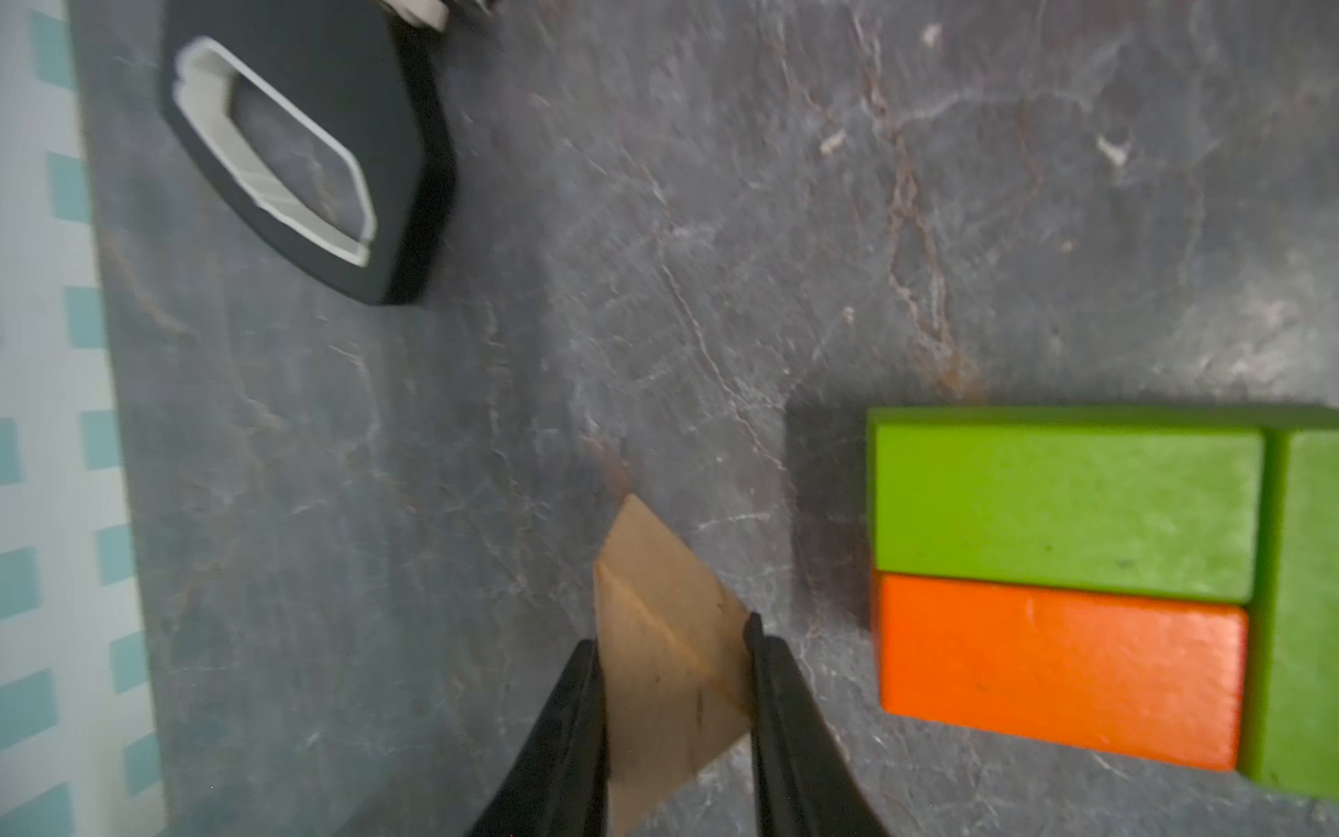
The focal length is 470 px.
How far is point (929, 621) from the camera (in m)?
0.10
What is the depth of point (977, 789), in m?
0.13
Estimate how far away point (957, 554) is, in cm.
9.6
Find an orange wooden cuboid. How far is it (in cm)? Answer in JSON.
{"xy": [1067, 667], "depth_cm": 9.2}
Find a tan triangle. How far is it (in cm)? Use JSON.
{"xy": [671, 620], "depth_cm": 8.3}
